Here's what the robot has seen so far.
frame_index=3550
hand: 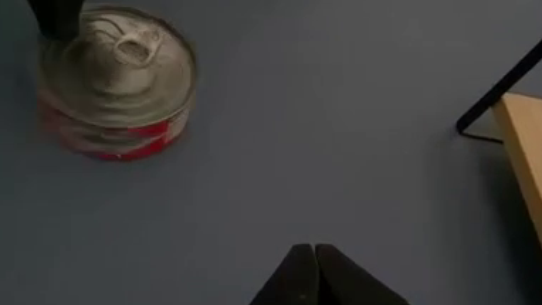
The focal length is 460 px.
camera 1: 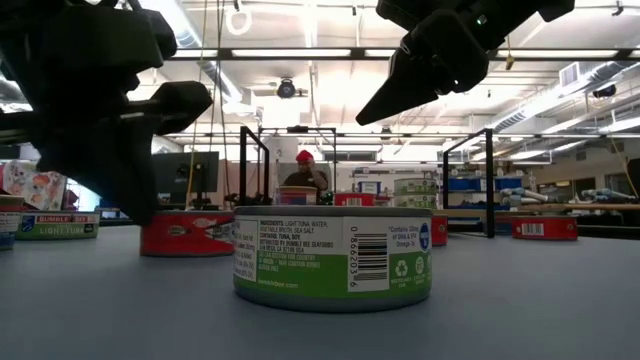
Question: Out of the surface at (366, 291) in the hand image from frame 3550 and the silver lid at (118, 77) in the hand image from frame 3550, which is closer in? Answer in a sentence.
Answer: Of the two, the surface at (366, 291) in the hand image from frame 3550 and the silver lid at (118, 77) in the hand image from frame 3550, the one nearest the camera is the surface at (366, 291) in the hand image from frame 3550.

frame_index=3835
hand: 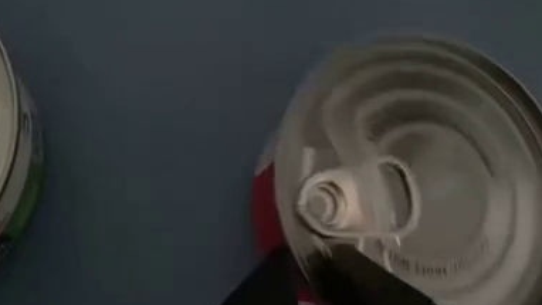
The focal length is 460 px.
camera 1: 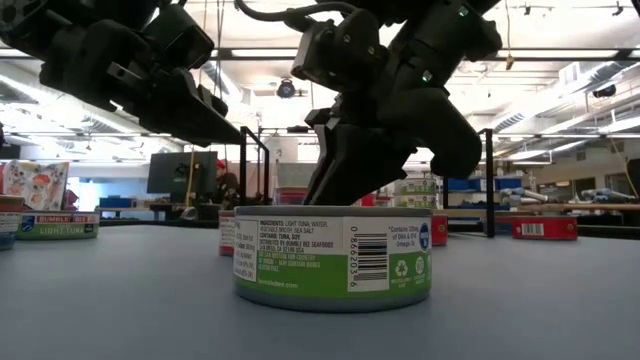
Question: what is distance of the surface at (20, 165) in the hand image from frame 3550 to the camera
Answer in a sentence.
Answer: The camera sees the surface at (20, 165) in the hand image from frame 3550 at a depth of 0.230 metres.

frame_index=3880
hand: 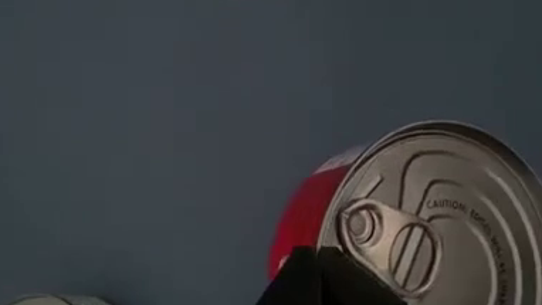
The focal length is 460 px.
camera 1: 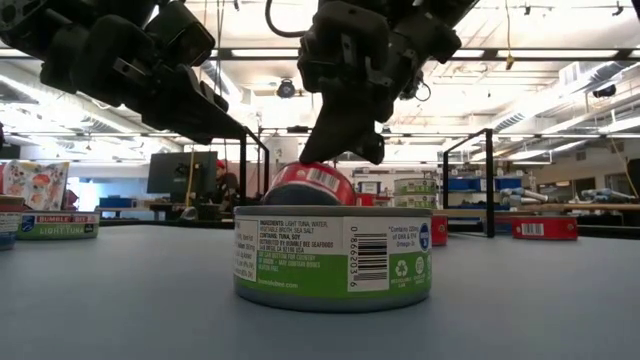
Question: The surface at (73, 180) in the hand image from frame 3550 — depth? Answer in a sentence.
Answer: The depth of the surface at (73, 180) in the hand image from frame 3550 is 0.233 metres.

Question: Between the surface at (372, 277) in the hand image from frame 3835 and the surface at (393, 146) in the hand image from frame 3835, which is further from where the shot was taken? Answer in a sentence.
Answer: Of the pair the surface at (393, 146) in the hand image from frame 3835 and the surface at (372, 277) in the hand image from frame 3835, the one farther out is the surface at (393, 146) in the hand image from frame 3835.

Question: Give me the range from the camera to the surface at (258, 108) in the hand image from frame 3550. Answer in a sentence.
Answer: The distance from the camera to the surface at (258, 108) in the hand image from frame 3550 comes out to 0.302 metres.

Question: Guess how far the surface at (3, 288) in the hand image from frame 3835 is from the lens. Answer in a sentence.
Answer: Seen from the camera, the surface at (3, 288) in the hand image from frame 3835 lies at a depth of 0.108 metres.

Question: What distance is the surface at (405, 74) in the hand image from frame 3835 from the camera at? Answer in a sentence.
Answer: The surface at (405, 74) in the hand image from frame 3835 appears at a camera distance of 0.111 metres.

